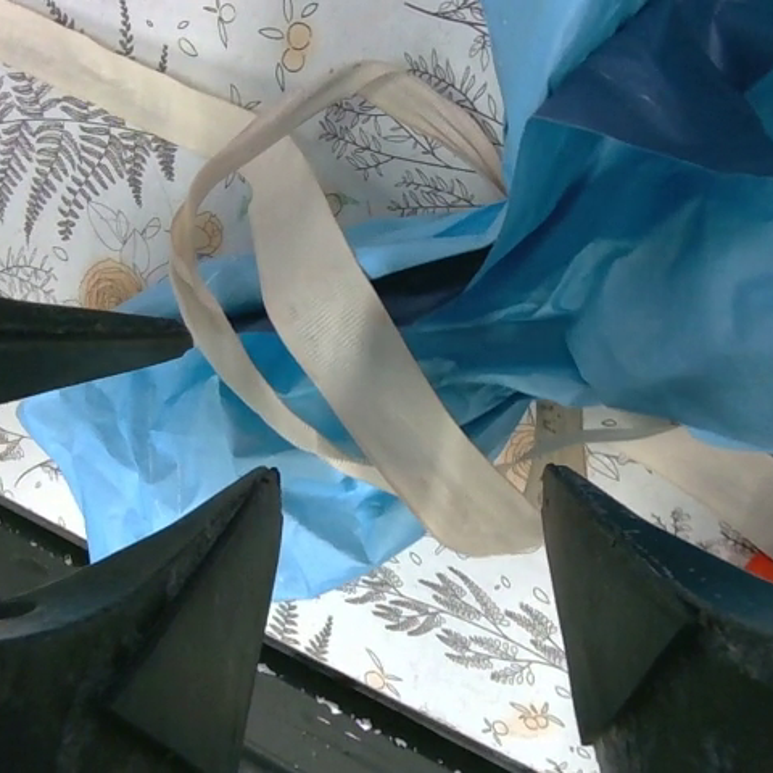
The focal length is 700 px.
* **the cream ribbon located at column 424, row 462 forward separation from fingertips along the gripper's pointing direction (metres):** 0.010
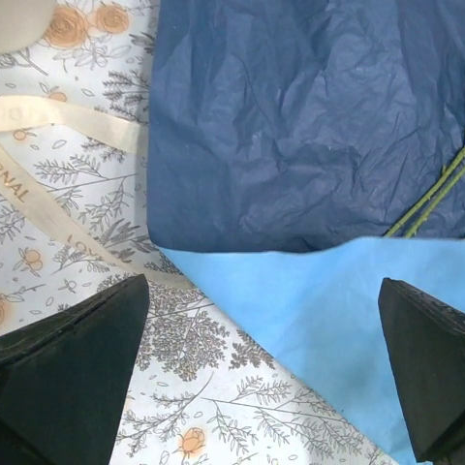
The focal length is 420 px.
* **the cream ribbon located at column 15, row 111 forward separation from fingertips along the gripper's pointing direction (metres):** 0.183
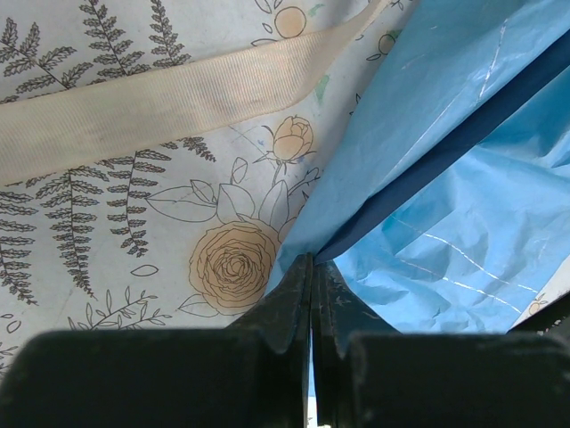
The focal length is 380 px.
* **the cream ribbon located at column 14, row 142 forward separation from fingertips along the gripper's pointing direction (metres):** 0.015
